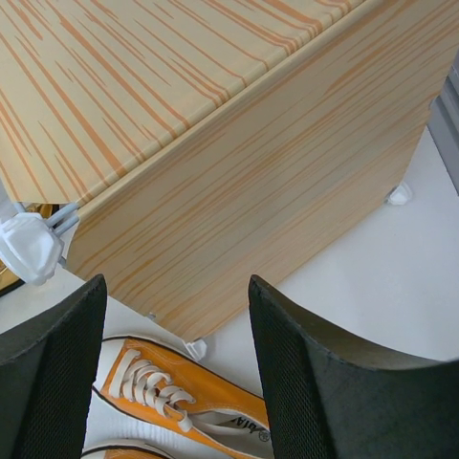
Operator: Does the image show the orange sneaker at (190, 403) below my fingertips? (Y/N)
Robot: Y.
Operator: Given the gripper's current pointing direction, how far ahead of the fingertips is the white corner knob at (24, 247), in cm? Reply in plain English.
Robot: The forward offset of the white corner knob at (24, 247) from the gripper's fingertips along the gripper's pointing direction is 1.7 centimetres.
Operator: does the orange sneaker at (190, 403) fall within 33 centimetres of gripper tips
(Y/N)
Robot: Y.
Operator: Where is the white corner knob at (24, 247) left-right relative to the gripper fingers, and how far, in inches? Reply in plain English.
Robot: The off-center distance of the white corner knob at (24, 247) from the gripper centerline is 2.5 inches left.
